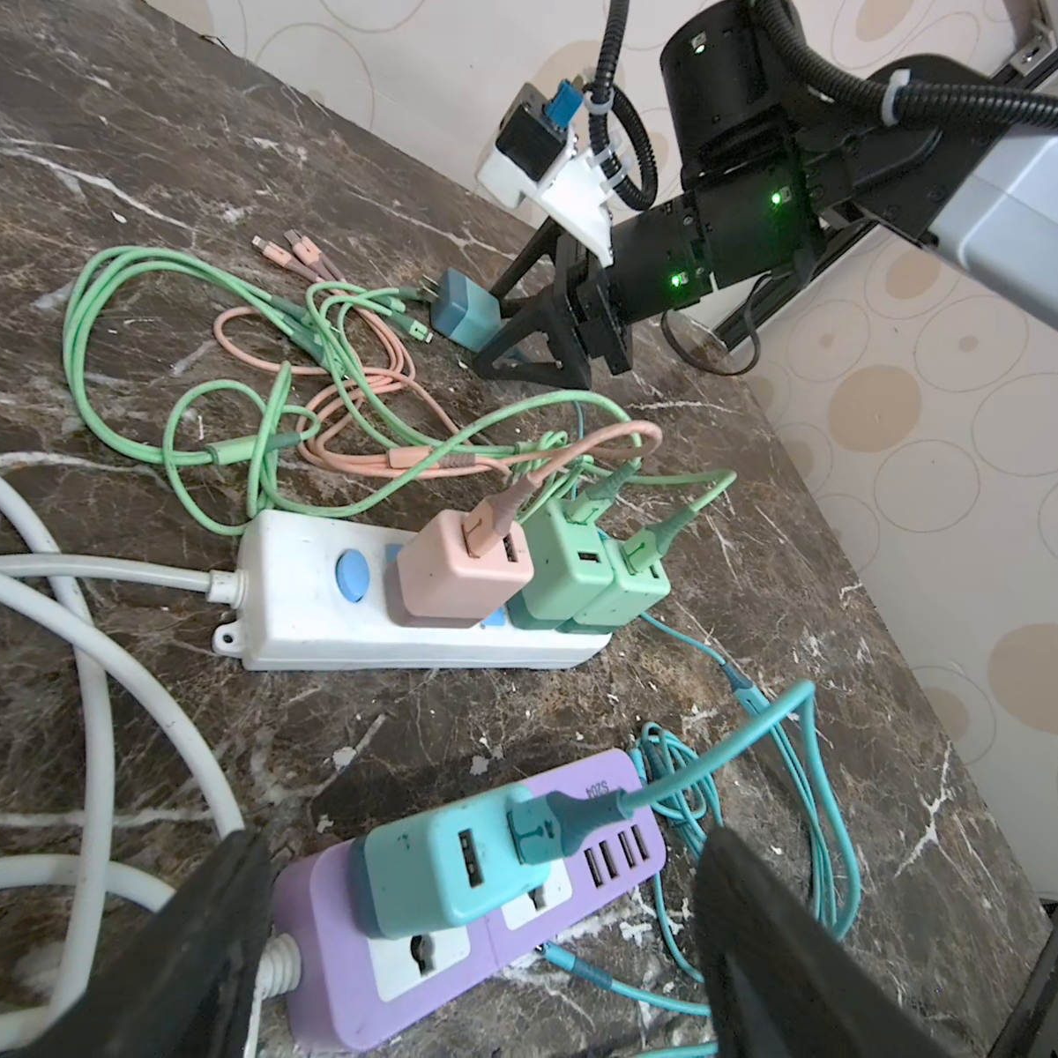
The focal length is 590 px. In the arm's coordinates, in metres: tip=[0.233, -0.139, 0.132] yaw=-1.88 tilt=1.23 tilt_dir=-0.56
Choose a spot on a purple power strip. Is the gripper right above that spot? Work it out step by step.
Purple power strip: pixel (341, 1016)
Where the gripper would land: (220, 952)
Error right in the picture: about 0.027 m
Error up in the picture: about -0.015 m
Picture right, in the arm's axes = (cos(yaw), sin(yaw)) = (cos(-1.88), sin(-1.88)) = (-0.304, -0.953)
Picture up, in the arm's axes = (-sin(yaw), cos(yaw)) = (0.953, -0.304)
Move = error right * picture right + error up * picture up = 0.027 * (-0.304, -0.953) + (-0.015) * (0.953, -0.304) = (-0.023, -0.021) m
Target = tip + move = (0.233, -0.139) + (-0.023, -0.021) = (0.210, -0.160) m
Length of the move = sqrt((-0.023)^2 + (-0.021)^2) = 0.031 m
Lined up (within 0.02 m)? 0.031 >= 0.02, so no
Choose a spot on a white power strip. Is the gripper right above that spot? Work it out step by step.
White power strip: pixel (301, 626)
Where the gripper would land: (220, 952)
Error right in the picture: about -0.004 m
Error up in the picture: about 0.087 m
Picture right, in the arm's axes = (cos(yaw), sin(yaw)) = (cos(-1.88), sin(-1.88)) = (-0.304, -0.953)
Picture up, in the arm's axes = (-sin(yaw), cos(yaw)) = (0.953, -0.304)
Move = error right * picture right + error up * picture up = -0.004 * (-0.304, -0.953) + 0.087 * (0.953, -0.304) = (0.084, -0.023) m
Target = tip + move = (0.233, -0.139) + (0.084, -0.023) = (0.317, -0.162) m
Length of the move = sqrt(0.084^2 + (-0.023)^2) = 0.087 m
Lined up (within 0.02 m)? 0.087 >= 0.02, so no
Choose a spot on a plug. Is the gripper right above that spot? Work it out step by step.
Plug: pixel (442, 868)
Where the gripper would land: (220, 952)
Error right in the picture: about 0.029 m
Error up in the picture: about 0.012 m
Picture right, in the arm's axes = (cos(yaw), sin(yaw)) = (cos(-1.88), sin(-1.88)) = (-0.304, -0.953)
Picture up, in the arm's axes = (-sin(yaw), cos(yaw)) = (0.953, -0.304)
Move = error right * picture right + error up * picture up = 0.029 * (-0.304, -0.953) + 0.012 * (0.953, -0.304) = (0.003, -0.031) m
Target = tip + move = (0.233, -0.139) + (0.003, -0.031) = (0.236, -0.170) m
Length of the move = sqrt(0.003^2 + (-0.031)^2) = 0.031 m
Lined up (within 0.02 m)? 0.031 >= 0.02, so no
